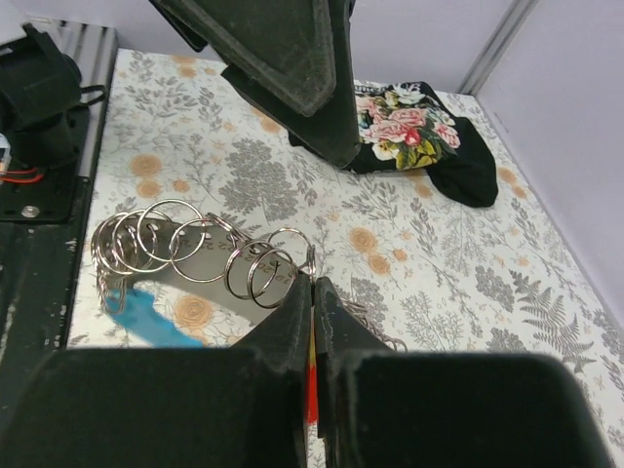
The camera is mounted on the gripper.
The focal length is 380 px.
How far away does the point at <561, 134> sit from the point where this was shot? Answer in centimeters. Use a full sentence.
The point at <561, 134> lies at roughly 66.2 cm from the camera.

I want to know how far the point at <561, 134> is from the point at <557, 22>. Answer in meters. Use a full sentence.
Measured point to point, the point at <561, 134> and the point at <557, 22> are 0.197 m apart.

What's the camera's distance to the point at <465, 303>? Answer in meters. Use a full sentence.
The point at <465, 303> is at a depth of 0.506 m.

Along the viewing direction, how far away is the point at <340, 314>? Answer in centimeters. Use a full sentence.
From the viewpoint of this photo, the point at <340, 314> is 10.3 cm away.

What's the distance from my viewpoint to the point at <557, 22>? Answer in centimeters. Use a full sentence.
The point at <557, 22> is at a depth of 66.6 cm.

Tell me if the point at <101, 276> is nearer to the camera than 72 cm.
yes

